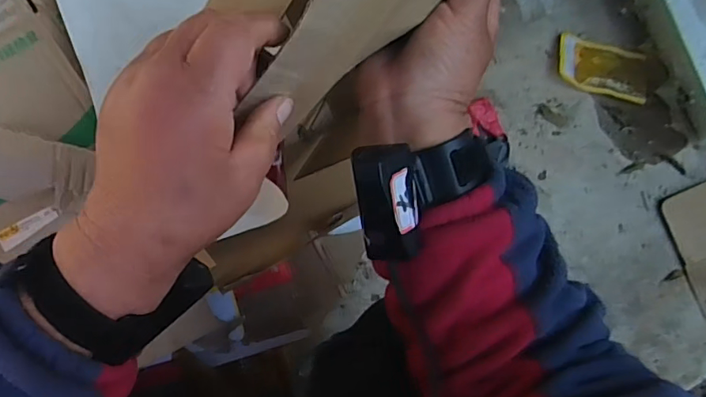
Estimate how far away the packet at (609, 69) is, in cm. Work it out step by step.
Edge pixels: (557, 58), (650, 84)
Actual size: about 15.0 cm
Size in pixels = sqrt((650 - 557)^2 + (84 - 58)^2) = 97 px
Focal length: about 520 px
Depth = focal length * actual size / size in pixels = 520 * 15.0 / 97 = 80.4 cm
